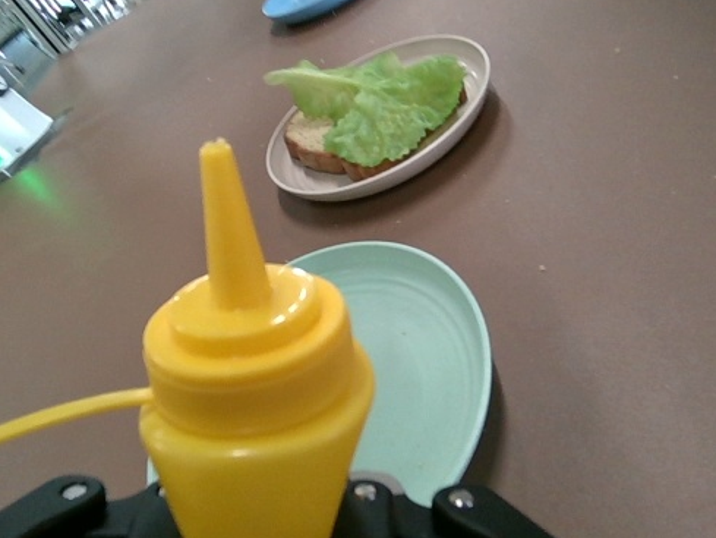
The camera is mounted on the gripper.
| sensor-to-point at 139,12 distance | 1.395 m |
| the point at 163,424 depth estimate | 0.094 m |
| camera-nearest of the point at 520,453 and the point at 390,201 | The point at 520,453 |
